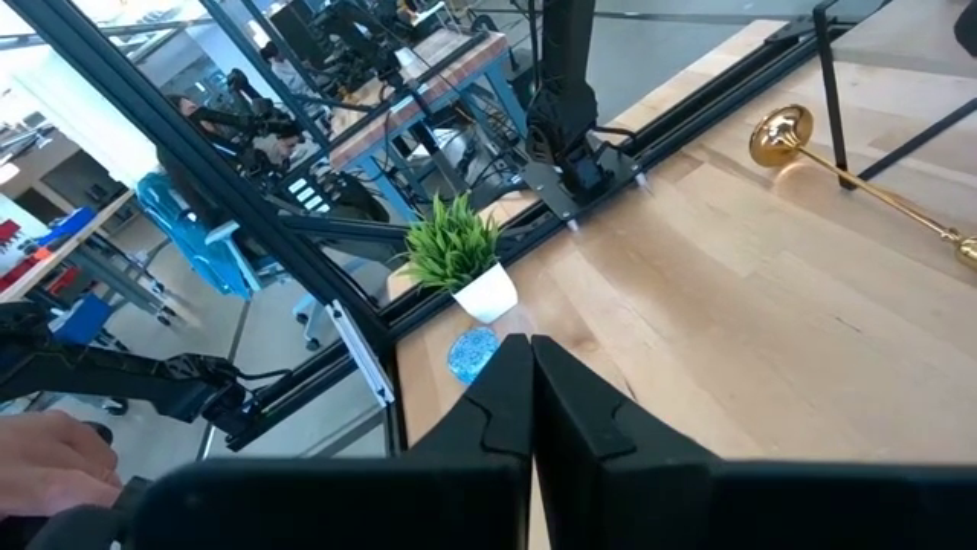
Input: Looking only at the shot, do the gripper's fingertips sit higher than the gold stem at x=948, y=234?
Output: No
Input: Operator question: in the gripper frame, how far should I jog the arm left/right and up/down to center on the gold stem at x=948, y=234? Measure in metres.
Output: Right by 0.329 metres / down by 0.046 metres
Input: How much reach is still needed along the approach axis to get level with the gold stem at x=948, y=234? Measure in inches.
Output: ~10.0 inches
